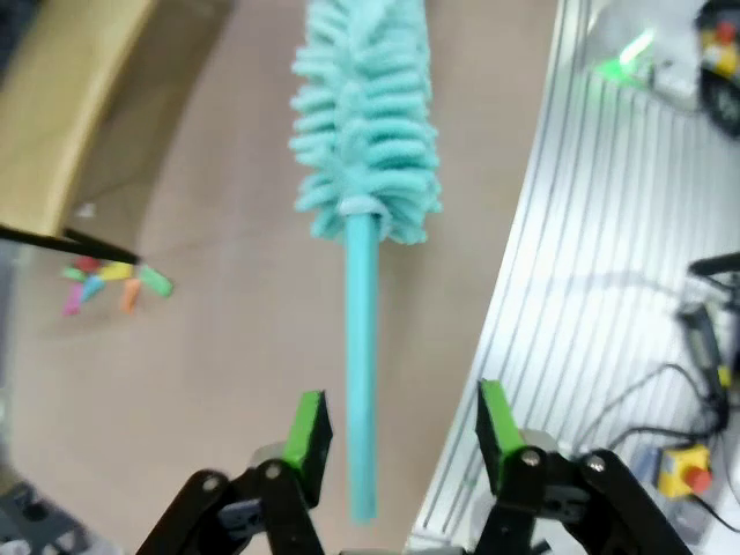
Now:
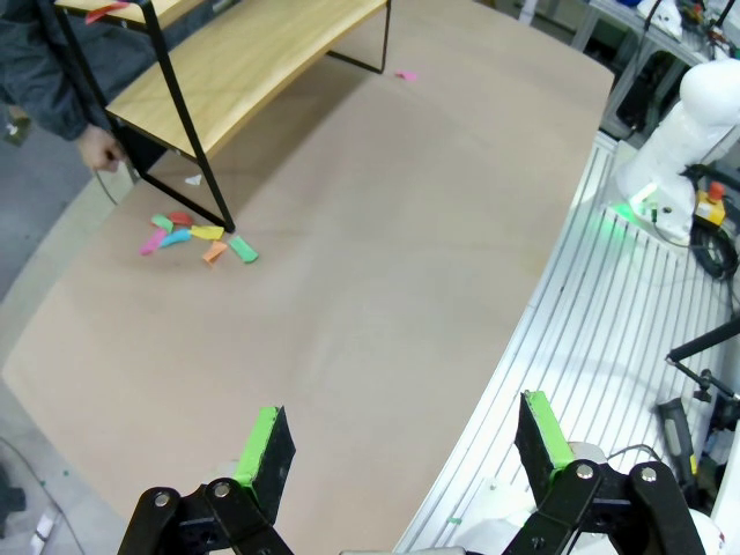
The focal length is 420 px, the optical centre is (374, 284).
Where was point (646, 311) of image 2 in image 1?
[658, 196]
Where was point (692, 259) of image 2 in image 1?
[702, 121]
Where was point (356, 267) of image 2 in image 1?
[282, 265]
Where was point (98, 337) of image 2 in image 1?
[67, 412]
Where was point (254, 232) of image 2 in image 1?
[162, 255]
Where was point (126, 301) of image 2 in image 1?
[74, 370]
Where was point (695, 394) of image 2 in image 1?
[723, 305]
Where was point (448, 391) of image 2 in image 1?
[422, 388]
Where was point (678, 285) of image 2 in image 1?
[689, 156]
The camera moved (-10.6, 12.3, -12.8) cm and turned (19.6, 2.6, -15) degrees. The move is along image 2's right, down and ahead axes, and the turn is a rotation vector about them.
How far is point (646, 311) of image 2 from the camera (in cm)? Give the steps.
In image 1: (658, 196)
Lens distortion: too large to triangulate
Estimated depth ≈ 71.1 cm
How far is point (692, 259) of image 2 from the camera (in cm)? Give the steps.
In image 1: (702, 121)
Lens distortion: too large to triangulate
Estimated depth ≈ 76.7 cm
